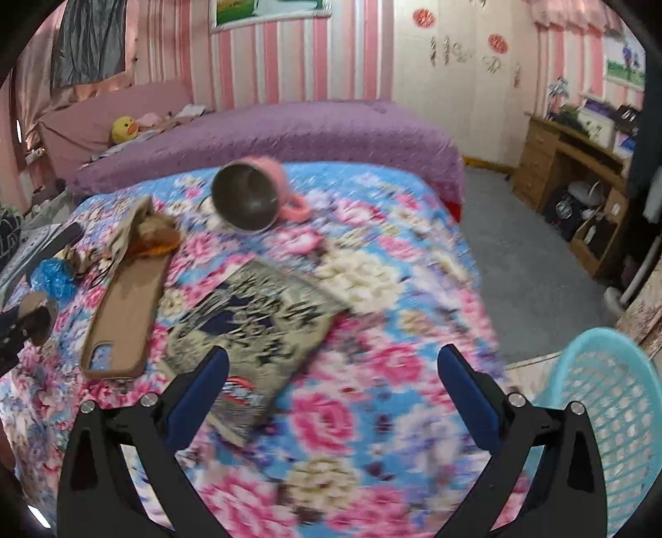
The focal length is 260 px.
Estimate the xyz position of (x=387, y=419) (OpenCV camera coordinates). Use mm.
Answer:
(30, 79, 118)

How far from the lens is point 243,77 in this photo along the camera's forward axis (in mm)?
2067

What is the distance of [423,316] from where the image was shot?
16.8 cm

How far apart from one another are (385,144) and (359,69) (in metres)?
2.07

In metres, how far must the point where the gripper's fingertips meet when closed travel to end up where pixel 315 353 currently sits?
0.03

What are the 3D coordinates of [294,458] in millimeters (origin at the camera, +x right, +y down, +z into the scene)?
(-19, 95, 104)

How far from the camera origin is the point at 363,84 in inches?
84.97

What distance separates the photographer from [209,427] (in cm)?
11.3

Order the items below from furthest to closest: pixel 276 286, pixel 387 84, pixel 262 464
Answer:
pixel 387 84
pixel 276 286
pixel 262 464

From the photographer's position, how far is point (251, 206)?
0.27 meters

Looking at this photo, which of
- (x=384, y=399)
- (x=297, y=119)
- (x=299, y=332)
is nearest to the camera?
(x=384, y=399)

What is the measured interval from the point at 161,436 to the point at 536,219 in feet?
6.77

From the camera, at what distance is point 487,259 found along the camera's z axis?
101.9 cm

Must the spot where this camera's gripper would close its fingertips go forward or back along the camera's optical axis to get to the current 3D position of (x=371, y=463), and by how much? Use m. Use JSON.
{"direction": "back", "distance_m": 0.029}

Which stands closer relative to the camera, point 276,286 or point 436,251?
point 276,286

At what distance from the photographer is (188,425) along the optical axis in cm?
6.4

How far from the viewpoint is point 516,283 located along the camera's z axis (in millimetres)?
900

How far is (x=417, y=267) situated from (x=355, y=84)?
2.80 meters

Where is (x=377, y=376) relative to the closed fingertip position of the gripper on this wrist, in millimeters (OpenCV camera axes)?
(26, 25, 10)

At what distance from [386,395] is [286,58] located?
2989 mm

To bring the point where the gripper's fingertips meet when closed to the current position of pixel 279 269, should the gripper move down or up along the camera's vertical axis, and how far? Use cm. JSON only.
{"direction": "up", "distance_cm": 3.8}

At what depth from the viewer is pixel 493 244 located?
1114 millimetres

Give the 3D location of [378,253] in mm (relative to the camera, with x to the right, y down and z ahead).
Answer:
(40, -15, 214)

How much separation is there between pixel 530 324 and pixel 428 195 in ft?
2.62

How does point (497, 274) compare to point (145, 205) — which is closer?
point (145, 205)

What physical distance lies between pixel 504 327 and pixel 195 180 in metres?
0.98

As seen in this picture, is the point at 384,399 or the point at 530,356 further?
the point at 530,356
